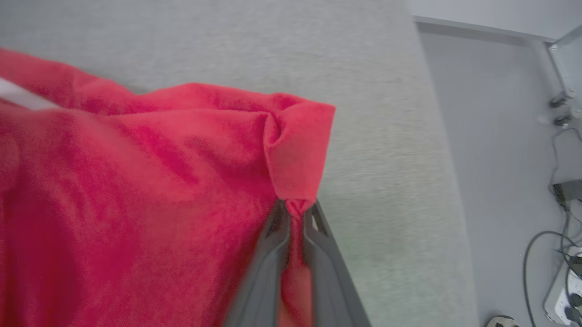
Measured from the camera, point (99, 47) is 166 millimetres away.
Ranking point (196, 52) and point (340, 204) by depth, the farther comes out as point (196, 52).
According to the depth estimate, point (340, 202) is 159 millimetres from the camera.
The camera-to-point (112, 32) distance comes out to 173 millimetres.
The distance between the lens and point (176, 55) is 178 millimetres.
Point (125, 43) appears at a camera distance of 172 millimetres.
